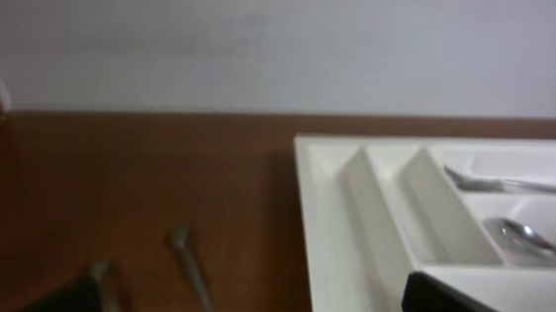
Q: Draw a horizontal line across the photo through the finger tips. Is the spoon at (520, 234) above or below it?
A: above
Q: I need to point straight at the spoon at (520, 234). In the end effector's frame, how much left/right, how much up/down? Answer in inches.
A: right: 11.7, then down: 5.5
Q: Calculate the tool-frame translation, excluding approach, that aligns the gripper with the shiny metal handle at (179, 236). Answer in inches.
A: left: 3.3, then down: 5.7
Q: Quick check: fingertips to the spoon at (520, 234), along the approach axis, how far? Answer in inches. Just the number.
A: 8.6
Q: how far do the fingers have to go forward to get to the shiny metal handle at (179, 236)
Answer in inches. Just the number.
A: 8.7
